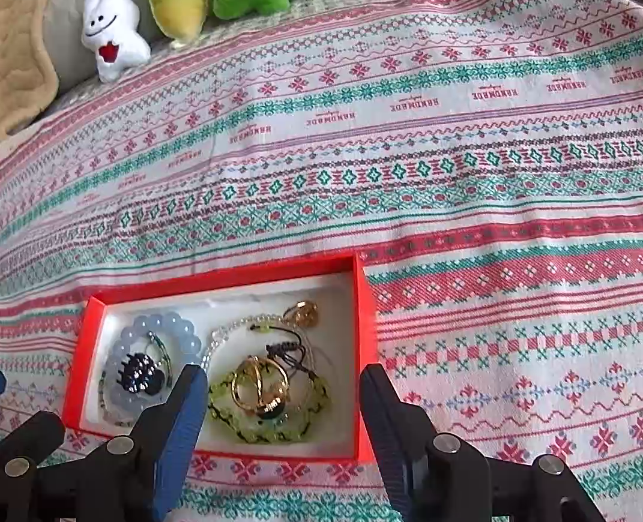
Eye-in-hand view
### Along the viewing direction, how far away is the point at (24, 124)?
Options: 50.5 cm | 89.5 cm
50.5 cm

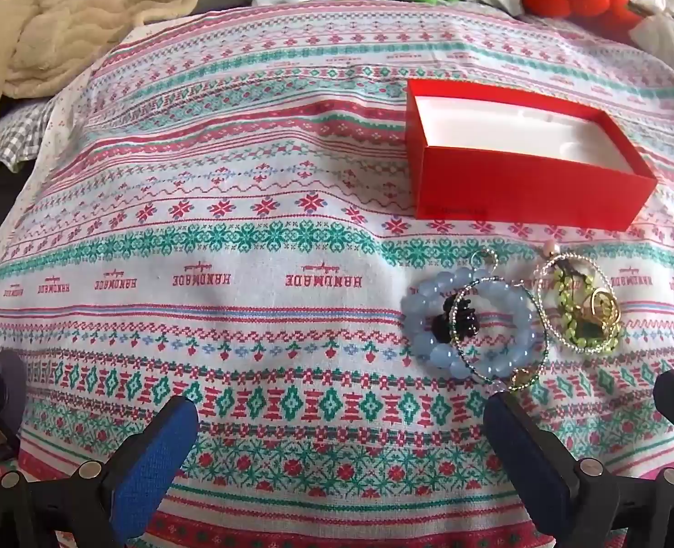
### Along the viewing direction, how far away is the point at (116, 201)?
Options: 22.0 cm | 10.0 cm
22.0 cm

